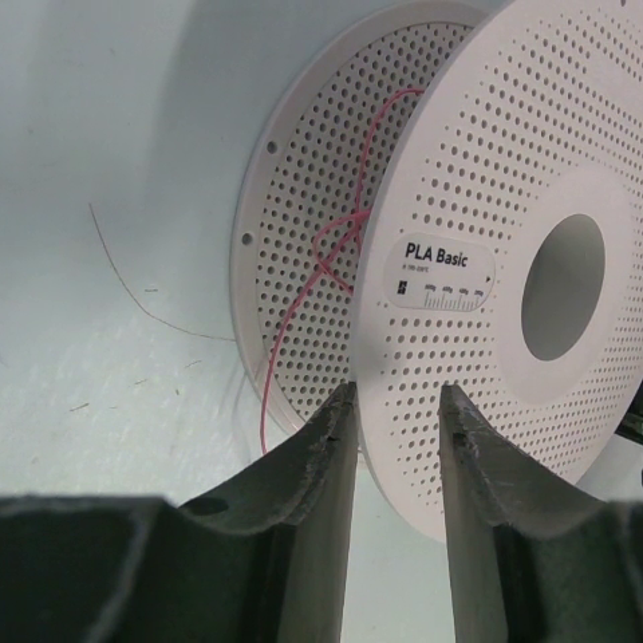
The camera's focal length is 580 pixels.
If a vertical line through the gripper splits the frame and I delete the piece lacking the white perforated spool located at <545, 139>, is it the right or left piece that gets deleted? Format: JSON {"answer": "left"}
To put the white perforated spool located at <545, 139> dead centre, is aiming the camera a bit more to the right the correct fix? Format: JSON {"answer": "yes"}
